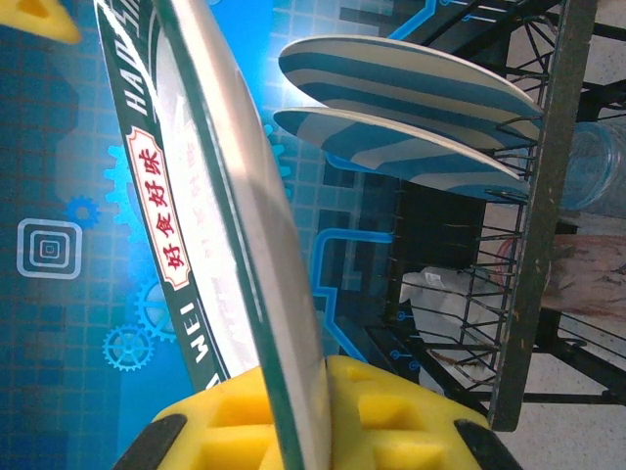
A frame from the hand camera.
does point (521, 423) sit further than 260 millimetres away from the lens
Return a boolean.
True

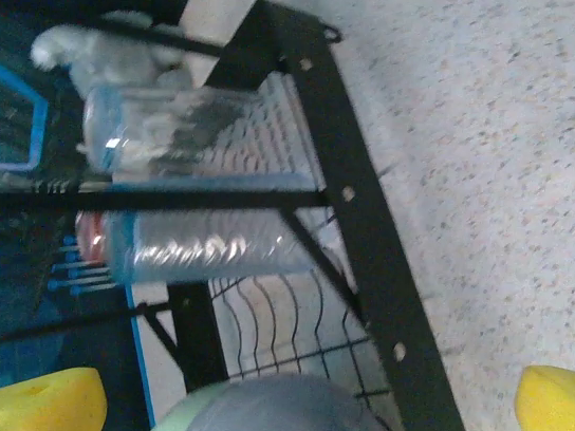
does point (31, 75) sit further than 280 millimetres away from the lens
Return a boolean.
True

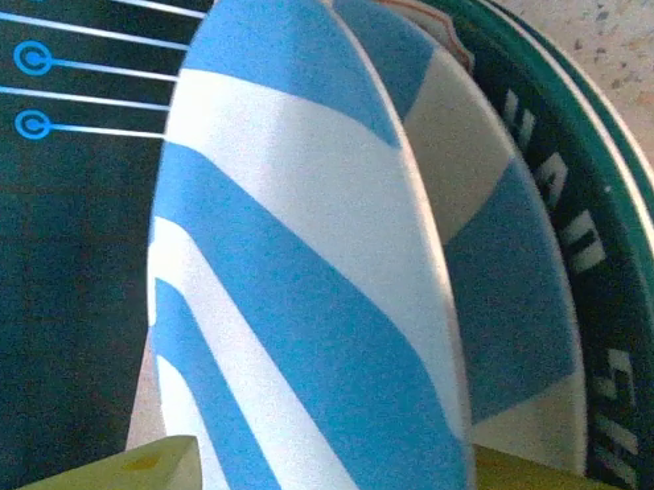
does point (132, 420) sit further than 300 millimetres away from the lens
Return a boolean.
True

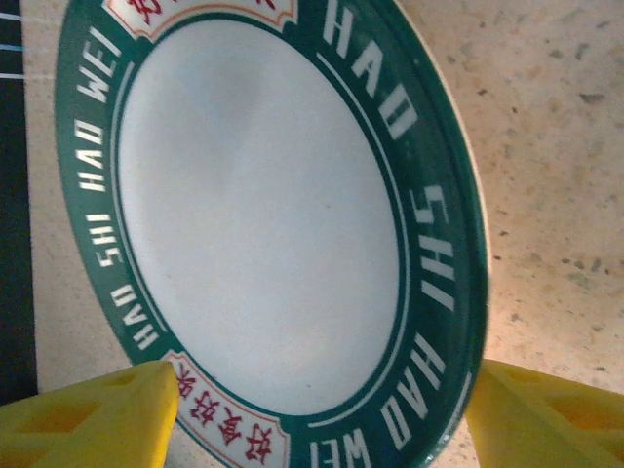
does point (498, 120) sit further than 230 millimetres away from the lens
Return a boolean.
False

